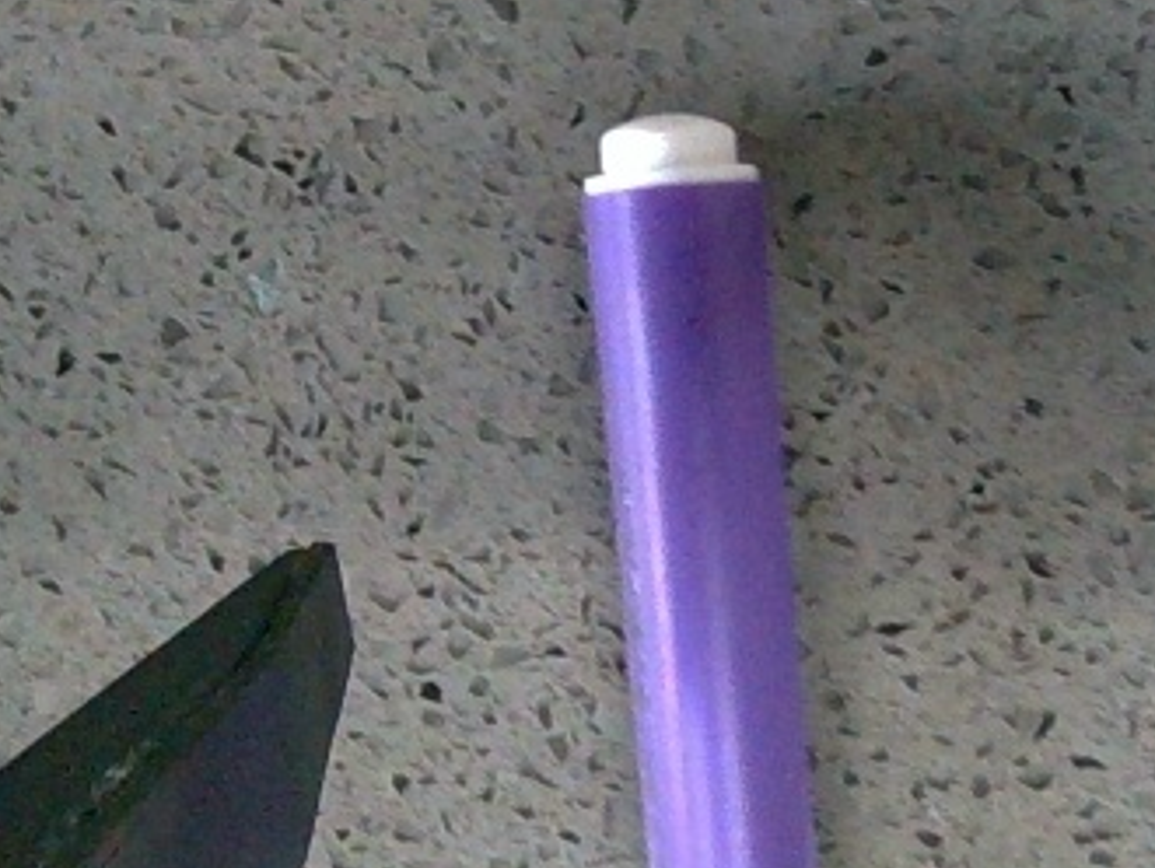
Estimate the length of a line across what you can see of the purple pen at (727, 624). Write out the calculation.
True size ~ 1.5 cm
Endpoints: (628, 634), (795, 618)
Apparent size = sqrt((795 - 628)**2 + (634 - 618)**2) = 168 px
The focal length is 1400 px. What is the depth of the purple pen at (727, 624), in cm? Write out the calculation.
Distance = focal length * true size / apparent size = 1400 * 1.5 / 168 = 12.5 cm
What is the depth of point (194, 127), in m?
0.133
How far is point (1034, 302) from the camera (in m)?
0.131
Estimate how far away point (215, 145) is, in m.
0.133
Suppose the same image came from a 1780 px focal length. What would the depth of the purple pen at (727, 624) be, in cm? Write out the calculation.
Distance = focal length * true size / apparent size = 1780 * 1.5 / 168 = 15.9 cm
